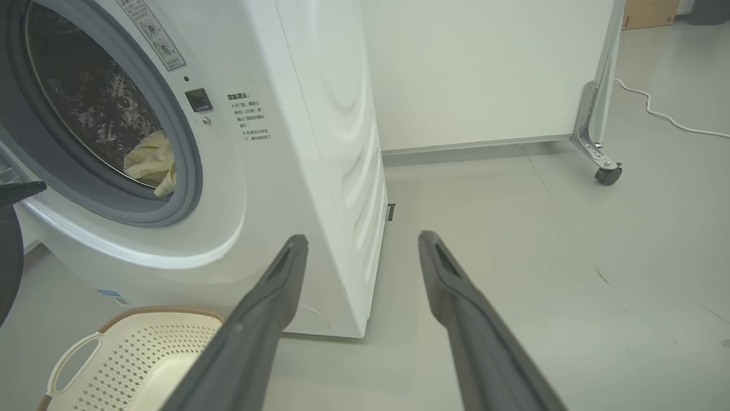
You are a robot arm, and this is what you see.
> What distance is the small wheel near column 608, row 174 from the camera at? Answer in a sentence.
The depth is 688 mm.
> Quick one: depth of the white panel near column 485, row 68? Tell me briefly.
701 mm or so.
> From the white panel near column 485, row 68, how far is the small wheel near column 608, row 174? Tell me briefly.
About 406 mm apart.
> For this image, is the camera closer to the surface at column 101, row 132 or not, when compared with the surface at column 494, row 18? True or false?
True
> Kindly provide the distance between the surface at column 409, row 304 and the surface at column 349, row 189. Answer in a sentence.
That's roughly 267 mm.
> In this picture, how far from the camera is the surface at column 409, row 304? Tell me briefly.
543 mm, roughly.
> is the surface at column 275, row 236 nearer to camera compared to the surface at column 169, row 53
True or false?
False
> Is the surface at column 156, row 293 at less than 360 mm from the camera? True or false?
False
